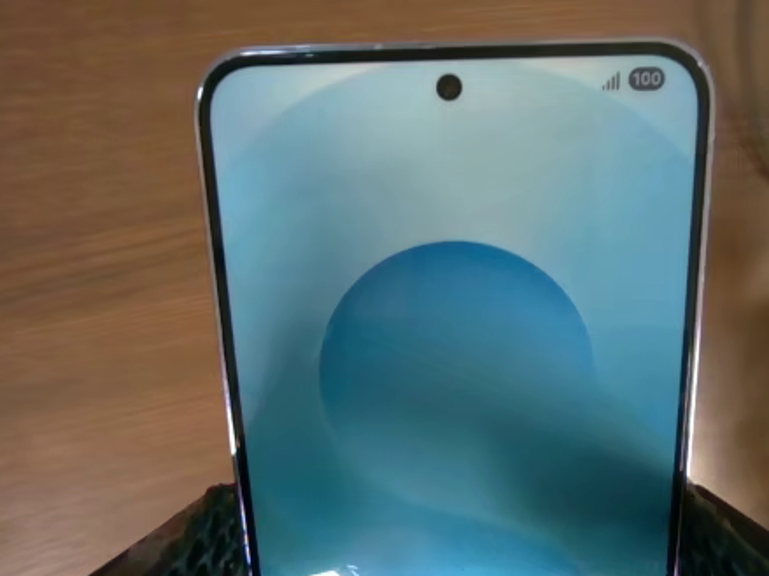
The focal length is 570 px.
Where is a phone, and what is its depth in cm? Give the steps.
Pixel: (454, 186)
Edge pixels: (221, 336), (696, 336)
Apparent span = 696 - 221 = 475 px
Physical span ≈ 7.1 cm
Depth = focal length · physical span / apparent span = 570 · 7.1 / 475 = 8.5 cm
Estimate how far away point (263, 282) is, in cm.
8.3
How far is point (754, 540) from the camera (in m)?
0.073
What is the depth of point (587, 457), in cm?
8.8
